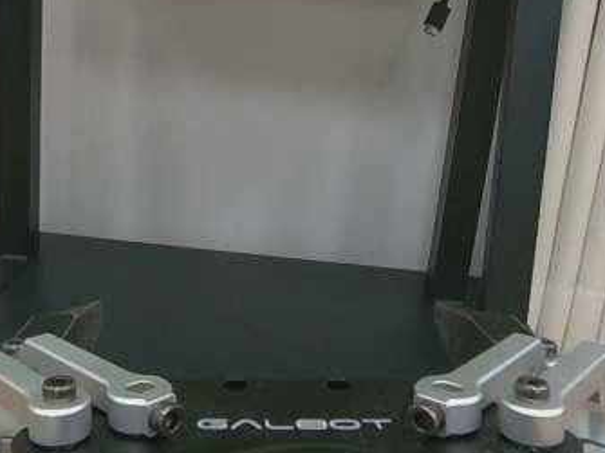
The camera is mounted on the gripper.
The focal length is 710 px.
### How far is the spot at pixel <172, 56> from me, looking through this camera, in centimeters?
87.9cm

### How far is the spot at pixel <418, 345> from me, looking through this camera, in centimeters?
75.0cm

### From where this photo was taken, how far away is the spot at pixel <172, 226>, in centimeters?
95.6cm

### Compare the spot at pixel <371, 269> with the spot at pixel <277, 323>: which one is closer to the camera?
The spot at pixel <277, 323>

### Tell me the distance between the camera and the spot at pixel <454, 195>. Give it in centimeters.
83.0cm

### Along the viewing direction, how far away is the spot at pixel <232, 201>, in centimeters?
94.9cm

